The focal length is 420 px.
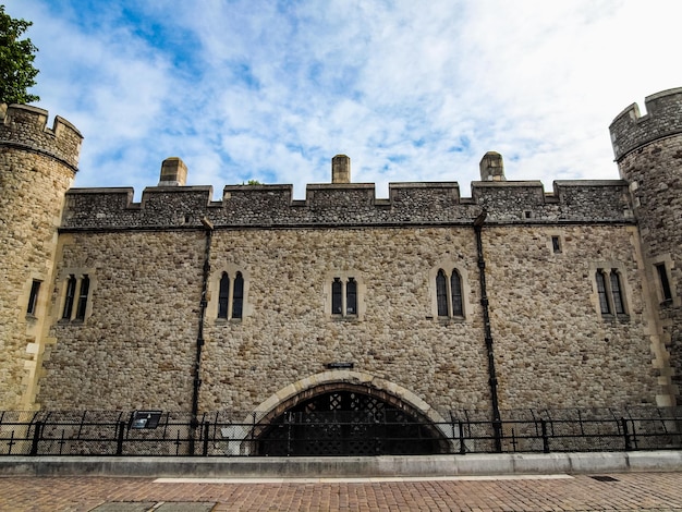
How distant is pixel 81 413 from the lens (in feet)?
37.0

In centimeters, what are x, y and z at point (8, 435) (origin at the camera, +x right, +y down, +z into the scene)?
(-845, 455, 1068)

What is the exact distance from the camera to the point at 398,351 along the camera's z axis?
11648 millimetres

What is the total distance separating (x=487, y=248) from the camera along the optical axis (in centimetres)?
1248

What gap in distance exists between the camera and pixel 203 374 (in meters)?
11.5

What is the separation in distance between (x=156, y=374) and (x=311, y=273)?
200 inches

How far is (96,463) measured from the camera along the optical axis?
288 inches

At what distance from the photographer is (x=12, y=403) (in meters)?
11.0

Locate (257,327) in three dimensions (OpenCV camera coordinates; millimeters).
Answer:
(-2374, 2032, 11977)

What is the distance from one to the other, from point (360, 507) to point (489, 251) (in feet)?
28.7

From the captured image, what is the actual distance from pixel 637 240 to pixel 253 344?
1161 cm

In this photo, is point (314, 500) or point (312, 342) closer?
point (314, 500)

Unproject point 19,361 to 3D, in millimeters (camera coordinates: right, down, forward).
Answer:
(-8672, 2832, 11328)

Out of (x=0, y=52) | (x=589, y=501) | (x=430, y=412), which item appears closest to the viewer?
(x=589, y=501)

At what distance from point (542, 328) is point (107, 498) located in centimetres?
1071

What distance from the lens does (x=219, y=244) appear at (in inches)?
503

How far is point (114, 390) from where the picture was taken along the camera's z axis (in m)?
11.5

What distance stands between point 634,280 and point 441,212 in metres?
5.77

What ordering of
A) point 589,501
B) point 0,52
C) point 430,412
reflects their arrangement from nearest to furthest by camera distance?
point 589,501 → point 430,412 → point 0,52

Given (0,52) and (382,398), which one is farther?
(0,52)

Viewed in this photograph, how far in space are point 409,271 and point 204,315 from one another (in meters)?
6.06

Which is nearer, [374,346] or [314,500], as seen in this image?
[314,500]

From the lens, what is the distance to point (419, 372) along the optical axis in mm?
11445
